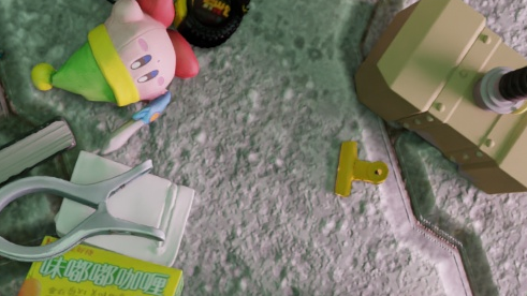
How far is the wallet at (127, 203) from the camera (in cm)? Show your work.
Edges: (62, 200), (181, 242)
Actual size ≈ 11.5 cm
Apparent size = √((181 - 62)² + (242 - 200)²) = 126 px
Focal length ≈ 980 px
Depth = focal length × actual size / apparent size = 980 × 11.5 / 126 = 89.4 cm
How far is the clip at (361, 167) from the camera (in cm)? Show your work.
Edges: (347, 140), (347, 196)
Actual size ≈ 5.2 cm
Apparent size = 196 - 140 = 56 px
Depth = focal length × actual size / apparent size = 980 × 5.2 / 56 = 91.0 cm
